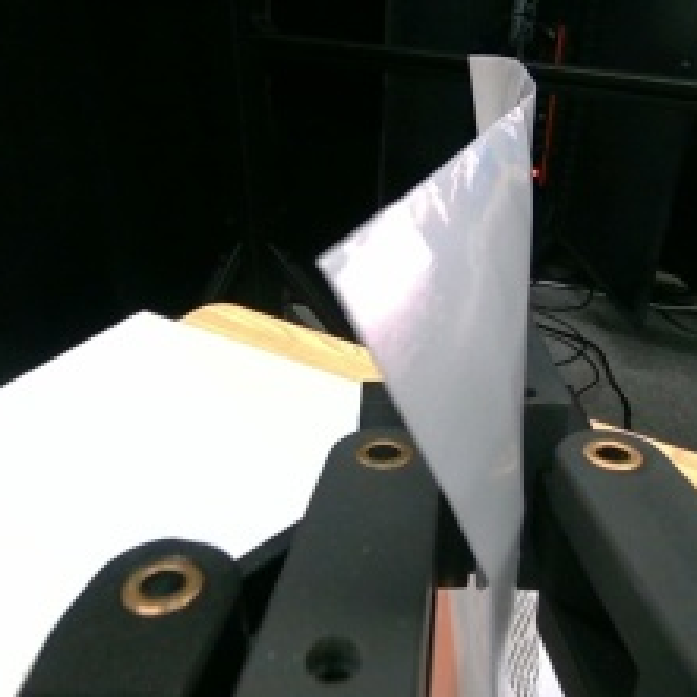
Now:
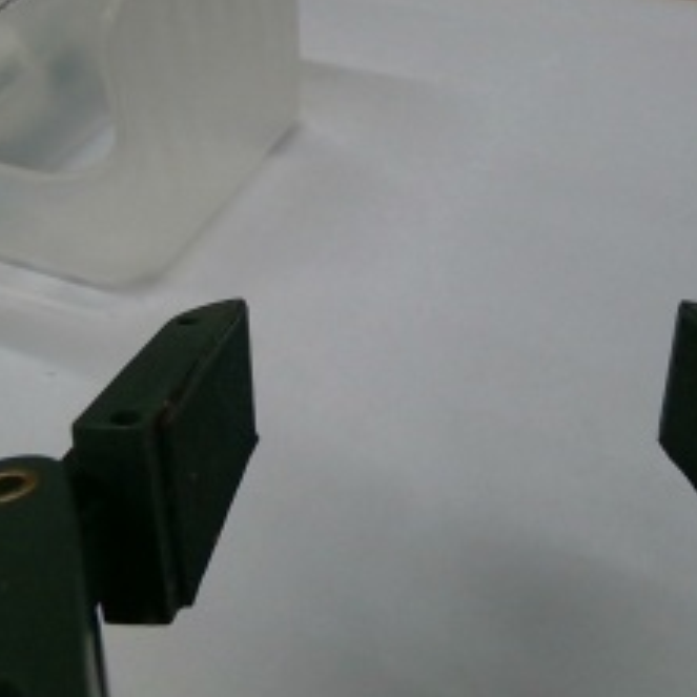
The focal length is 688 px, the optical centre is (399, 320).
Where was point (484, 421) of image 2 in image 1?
out of view
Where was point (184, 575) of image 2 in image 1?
on the gripper
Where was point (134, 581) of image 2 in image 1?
on the gripper
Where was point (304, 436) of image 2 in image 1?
out of view
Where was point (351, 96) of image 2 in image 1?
out of view
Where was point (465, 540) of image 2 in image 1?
out of view
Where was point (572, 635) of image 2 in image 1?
out of view
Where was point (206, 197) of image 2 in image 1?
out of view
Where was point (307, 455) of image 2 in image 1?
out of view
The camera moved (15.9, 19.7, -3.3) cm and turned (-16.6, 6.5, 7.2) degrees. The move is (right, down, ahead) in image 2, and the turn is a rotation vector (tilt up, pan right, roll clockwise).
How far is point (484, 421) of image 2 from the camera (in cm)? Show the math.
Match in image 1: out of view, so can't triangulate
Estimated depth ≈ 19.3 cm
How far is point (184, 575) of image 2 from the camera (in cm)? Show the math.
Match in image 1: it moves with the camera, so can't triangulate
Estimated depth ≈ 7.5 cm
